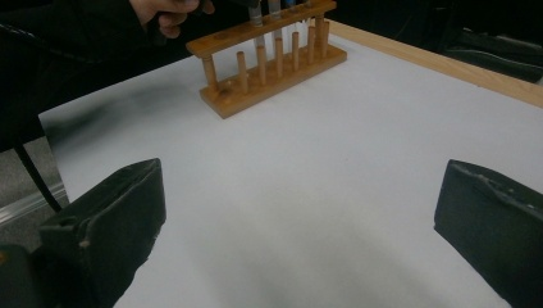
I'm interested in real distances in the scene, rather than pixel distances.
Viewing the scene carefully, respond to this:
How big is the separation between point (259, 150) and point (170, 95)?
19.2 centimetres

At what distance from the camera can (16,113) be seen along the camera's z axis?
304 mm

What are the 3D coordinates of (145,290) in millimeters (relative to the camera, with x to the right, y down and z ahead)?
(-100, 109, 220)

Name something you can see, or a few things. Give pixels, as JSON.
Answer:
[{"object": "rack", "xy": [268, 63]}]

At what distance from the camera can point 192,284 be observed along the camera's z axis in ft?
0.727

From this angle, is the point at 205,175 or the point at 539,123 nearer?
the point at 205,175

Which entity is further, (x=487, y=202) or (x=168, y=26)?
(x=168, y=26)

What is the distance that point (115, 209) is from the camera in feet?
0.211

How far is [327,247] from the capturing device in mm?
237

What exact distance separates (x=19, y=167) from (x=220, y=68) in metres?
1.342

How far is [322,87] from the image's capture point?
41.2 centimetres

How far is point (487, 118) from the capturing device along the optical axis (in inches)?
13.35

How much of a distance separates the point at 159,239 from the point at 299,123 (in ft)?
0.680

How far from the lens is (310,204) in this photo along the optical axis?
0.268 meters

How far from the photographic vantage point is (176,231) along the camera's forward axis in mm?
256

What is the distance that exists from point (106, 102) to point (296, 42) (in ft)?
0.986

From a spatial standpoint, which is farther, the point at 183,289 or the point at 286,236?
the point at 286,236

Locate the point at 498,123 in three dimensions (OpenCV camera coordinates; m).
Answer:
(0.272, -0.036, 0.330)
